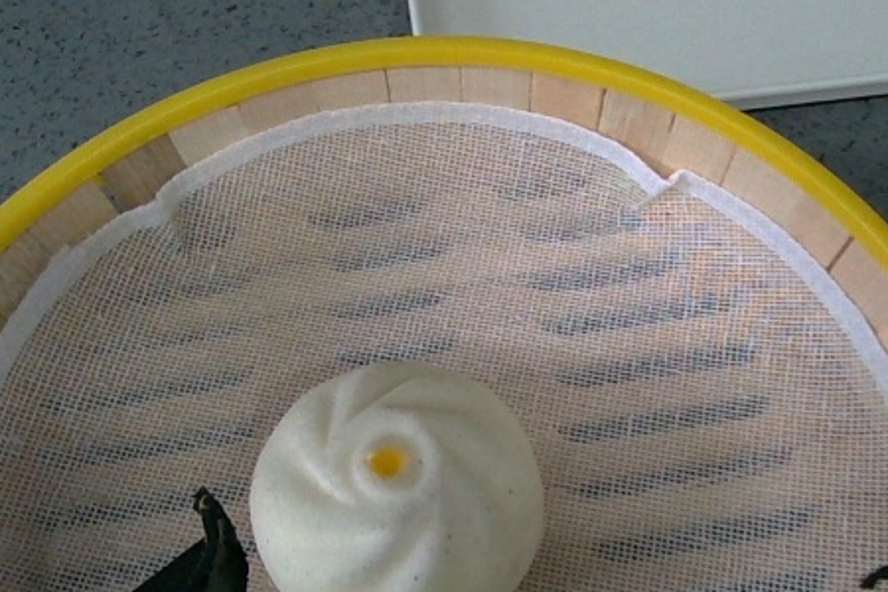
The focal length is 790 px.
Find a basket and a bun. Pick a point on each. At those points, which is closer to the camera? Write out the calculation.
Basket: at (650, 91), depth ≈ 17.3 cm
Bun: at (397, 504), depth ≈ 13.2 cm
Compare the depths: 13.2 < 17.3
Answer: bun
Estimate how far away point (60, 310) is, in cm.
17.0
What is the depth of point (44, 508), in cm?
16.2
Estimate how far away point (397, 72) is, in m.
0.177
